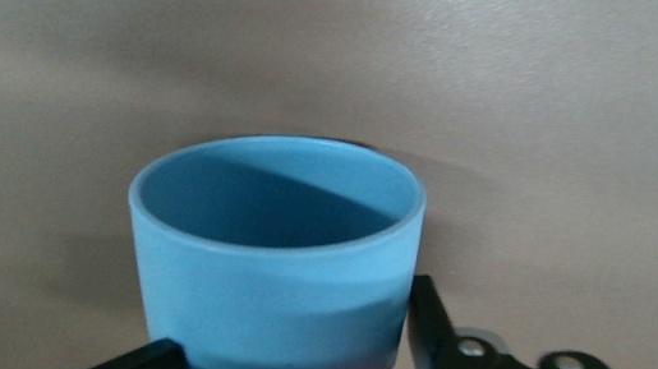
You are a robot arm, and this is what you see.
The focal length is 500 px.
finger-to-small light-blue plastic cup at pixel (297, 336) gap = 2 inches
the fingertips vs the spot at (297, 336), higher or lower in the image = higher
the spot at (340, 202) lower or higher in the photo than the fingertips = higher
